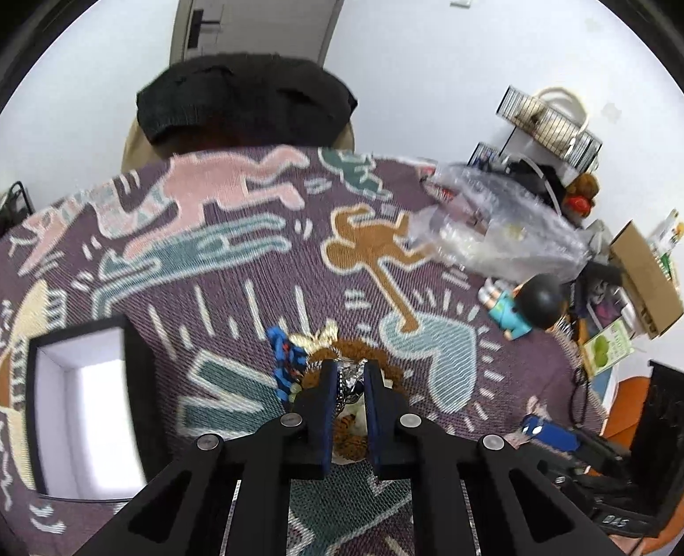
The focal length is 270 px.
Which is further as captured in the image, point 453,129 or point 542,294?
point 453,129

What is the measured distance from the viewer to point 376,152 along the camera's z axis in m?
1.155

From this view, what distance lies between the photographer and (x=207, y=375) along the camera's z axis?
0.179 meters

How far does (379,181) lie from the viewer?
0.428 metres

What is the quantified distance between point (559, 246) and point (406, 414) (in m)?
0.369

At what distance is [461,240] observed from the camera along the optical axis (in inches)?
12.82

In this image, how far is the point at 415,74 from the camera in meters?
0.826

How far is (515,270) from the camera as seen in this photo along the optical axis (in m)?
0.285

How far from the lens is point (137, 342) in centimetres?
14.2

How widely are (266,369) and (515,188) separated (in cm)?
41.0

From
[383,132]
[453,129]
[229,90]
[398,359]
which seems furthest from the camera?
[383,132]

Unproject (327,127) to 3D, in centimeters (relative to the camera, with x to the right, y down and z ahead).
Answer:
(-3.2, -31.2, 50.4)

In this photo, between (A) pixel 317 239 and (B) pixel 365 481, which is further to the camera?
(A) pixel 317 239

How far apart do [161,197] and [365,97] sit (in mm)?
1162

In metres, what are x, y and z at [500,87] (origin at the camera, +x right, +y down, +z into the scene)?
(0.483, -0.608, 0.583)

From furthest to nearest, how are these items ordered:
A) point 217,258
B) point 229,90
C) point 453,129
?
point 453,129, point 229,90, point 217,258

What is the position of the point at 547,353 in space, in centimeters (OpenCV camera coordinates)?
(27.6, 9.6, 27.8)

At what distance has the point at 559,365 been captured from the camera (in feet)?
0.884

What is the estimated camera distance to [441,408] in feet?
0.674

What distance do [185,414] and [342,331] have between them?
0.148 meters

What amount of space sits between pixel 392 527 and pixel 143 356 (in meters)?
0.215

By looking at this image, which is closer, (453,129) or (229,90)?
(229,90)

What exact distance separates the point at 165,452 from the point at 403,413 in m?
0.156
